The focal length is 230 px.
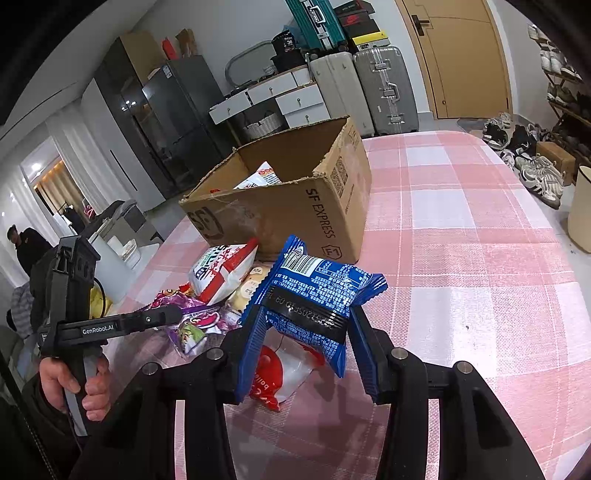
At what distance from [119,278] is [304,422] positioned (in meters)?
0.866

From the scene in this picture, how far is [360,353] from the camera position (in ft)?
0.274

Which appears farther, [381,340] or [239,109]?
[239,109]

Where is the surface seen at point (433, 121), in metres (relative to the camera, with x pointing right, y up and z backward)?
(1.349, 1.374, -1.774)

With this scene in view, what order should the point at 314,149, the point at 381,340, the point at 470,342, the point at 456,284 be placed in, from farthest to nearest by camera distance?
the point at 314,149
the point at 456,284
the point at 470,342
the point at 381,340

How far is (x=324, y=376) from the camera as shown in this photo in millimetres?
169

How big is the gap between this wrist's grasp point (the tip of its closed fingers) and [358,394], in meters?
0.086

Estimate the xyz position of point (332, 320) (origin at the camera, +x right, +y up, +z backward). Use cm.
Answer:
(1.4, -3.3, -10.6)

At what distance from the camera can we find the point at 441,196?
0.862 ft

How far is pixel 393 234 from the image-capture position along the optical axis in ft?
0.820

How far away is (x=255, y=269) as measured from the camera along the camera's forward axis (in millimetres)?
266

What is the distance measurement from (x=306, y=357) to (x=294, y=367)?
0.041ft

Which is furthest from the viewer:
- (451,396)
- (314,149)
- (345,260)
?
(314,149)

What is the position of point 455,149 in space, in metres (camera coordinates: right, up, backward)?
(0.292, 0.201, -0.332)

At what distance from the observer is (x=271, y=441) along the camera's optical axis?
138 mm

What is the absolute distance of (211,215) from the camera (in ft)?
0.845

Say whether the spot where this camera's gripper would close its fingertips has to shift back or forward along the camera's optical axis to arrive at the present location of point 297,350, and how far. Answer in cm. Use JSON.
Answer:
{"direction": "forward", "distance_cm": 4.2}

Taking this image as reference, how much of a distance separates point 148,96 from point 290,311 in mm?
3040

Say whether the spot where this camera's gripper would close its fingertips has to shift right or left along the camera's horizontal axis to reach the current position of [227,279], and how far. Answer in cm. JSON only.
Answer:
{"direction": "left", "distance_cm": 8.5}

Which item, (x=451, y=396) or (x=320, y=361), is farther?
(x=320, y=361)

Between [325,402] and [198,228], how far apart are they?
267mm

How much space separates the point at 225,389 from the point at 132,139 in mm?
3719

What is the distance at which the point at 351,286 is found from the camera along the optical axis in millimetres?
113

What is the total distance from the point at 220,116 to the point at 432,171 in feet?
7.366

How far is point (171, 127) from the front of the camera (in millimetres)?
2023

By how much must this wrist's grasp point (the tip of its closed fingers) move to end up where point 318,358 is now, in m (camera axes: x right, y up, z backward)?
(0.010, -0.047, -0.037)
